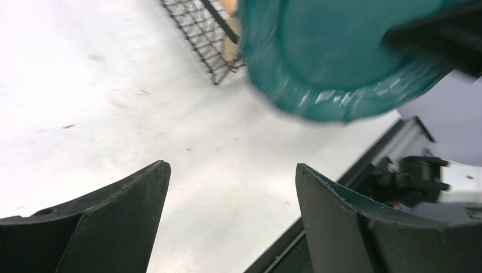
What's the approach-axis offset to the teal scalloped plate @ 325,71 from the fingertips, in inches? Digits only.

4.7

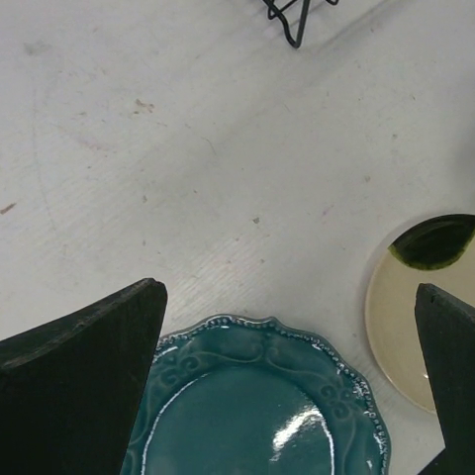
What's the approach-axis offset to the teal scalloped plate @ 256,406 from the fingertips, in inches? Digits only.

0.8

